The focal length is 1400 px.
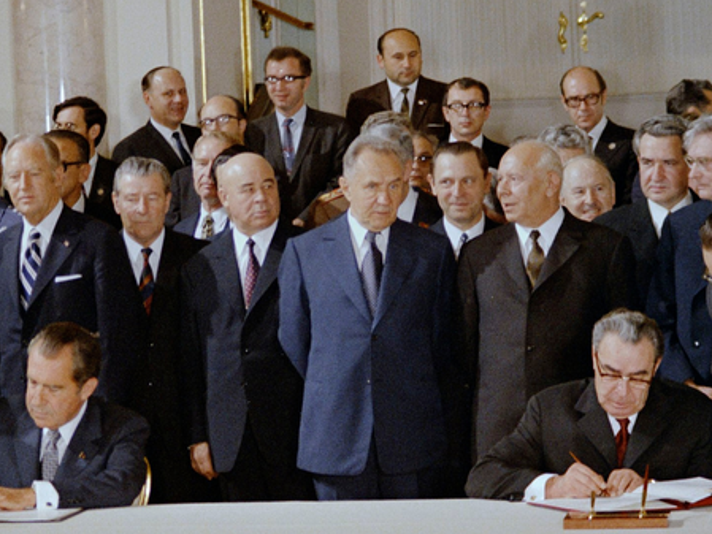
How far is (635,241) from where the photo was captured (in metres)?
4.82

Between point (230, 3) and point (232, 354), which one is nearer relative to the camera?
point (232, 354)

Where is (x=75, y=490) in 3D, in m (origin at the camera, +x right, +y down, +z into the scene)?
(-0.70, 0.56, 3.45)

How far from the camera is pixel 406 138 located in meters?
5.33

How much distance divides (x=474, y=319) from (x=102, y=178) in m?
2.35

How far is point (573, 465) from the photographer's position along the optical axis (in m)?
3.53

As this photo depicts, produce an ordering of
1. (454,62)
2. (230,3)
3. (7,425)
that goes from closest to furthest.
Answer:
1. (7,425)
2. (230,3)
3. (454,62)

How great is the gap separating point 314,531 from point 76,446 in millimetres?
1065

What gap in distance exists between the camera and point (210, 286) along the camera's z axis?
4.59 meters

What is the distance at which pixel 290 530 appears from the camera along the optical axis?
115 inches

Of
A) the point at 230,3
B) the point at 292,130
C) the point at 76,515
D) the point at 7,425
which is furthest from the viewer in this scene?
the point at 230,3

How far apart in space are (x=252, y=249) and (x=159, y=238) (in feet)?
1.35

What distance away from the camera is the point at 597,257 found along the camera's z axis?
4.35 m

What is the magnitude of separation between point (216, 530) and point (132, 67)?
4.46 metres

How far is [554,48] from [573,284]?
17.9 feet

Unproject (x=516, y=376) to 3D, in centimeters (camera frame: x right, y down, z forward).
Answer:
(48, 33, 421)

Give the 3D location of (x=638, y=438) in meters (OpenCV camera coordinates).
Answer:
(0.73, 0.44, 3.67)

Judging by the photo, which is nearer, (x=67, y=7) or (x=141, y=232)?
(x=141, y=232)

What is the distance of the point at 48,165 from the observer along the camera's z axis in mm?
4704

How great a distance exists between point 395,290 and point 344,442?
489mm

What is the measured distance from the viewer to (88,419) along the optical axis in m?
3.76

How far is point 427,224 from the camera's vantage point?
521 centimetres
